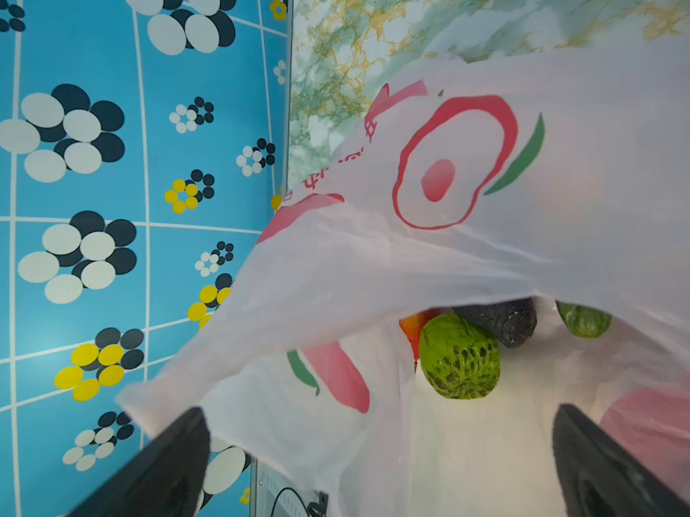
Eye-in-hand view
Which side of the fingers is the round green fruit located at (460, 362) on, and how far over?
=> Right 7.0 cm
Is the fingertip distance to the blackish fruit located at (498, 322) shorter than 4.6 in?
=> No
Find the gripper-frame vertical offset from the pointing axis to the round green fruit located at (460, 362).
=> Down 12.5 cm
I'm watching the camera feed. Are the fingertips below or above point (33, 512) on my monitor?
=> Above
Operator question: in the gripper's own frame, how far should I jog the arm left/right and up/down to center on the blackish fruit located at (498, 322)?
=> Right 9.8 cm, down 9.7 cm
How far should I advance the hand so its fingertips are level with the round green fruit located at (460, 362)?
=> 14.1 cm
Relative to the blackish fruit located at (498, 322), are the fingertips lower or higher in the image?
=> Lower
